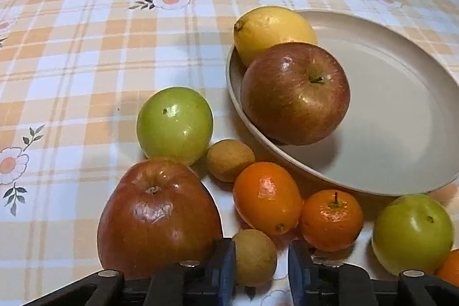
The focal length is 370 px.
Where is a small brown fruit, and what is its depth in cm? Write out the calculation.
Position in the image: (227, 158)
Opposite edges: (211, 174), (244, 143)
Size in pixels = √((244 − 211)² + (174 − 143)²) = 45 px
Physical size ≈ 2.6 cm
Distance from the camera = focal length × physical size / size in pixels = 370 × 2.6 / 45 = 21.4 cm
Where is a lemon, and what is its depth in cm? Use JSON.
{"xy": [265, 26], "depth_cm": 23.6}
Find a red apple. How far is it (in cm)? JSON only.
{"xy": [161, 219], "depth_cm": 14.6}
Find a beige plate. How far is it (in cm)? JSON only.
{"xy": [405, 136], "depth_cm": 26.6}
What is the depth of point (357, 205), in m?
0.198
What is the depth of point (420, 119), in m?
0.280
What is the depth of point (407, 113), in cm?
28.2
